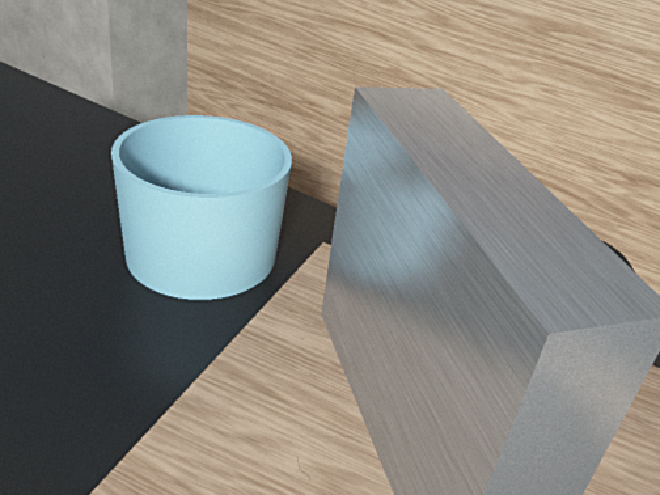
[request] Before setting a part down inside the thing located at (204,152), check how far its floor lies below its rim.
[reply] 85 mm
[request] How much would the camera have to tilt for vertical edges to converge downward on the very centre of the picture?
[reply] 55°
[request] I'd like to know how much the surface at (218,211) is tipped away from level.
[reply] 87°
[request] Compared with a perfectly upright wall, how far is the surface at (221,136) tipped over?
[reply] 3°
